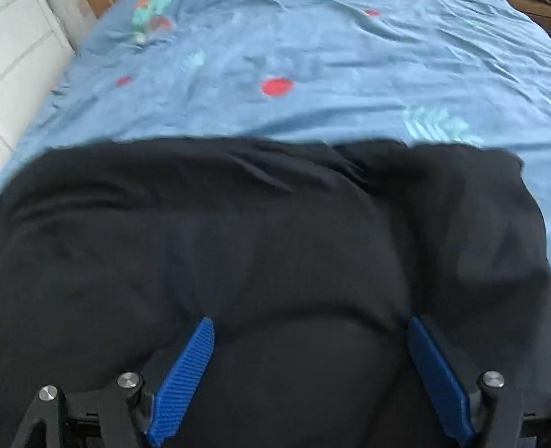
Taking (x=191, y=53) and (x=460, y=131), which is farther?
(x=191, y=53)

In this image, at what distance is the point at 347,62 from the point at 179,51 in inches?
14.98

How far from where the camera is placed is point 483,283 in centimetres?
9.4

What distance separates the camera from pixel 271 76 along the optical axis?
1.273 feet

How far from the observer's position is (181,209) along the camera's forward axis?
138mm

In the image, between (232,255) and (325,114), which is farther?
(325,114)

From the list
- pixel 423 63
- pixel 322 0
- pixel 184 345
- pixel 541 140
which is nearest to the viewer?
pixel 184 345

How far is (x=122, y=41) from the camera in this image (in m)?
0.76

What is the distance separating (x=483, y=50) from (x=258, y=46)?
0.36 metres

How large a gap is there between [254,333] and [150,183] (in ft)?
0.28

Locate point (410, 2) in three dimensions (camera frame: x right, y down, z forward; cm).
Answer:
(25.7, -45.9, 46.5)

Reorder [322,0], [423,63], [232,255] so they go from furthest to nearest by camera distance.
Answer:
[322,0] > [423,63] > [232,255]

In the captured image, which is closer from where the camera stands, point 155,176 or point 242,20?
point 155,176

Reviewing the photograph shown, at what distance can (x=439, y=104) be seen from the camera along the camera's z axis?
0.29 m

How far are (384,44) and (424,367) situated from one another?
43.6 centimetres

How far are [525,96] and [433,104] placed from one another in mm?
142

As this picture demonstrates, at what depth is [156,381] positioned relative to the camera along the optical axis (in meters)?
0.07

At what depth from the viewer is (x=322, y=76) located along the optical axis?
1.180 feet

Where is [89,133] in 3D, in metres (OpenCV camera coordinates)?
(-0.342, -0.164, 0.471)

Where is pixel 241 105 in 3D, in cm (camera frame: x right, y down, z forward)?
(-4.5, -14.8, 36.7)

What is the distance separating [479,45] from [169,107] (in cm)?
48.8

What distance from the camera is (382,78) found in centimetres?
33.3

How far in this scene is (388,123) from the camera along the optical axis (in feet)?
0.94
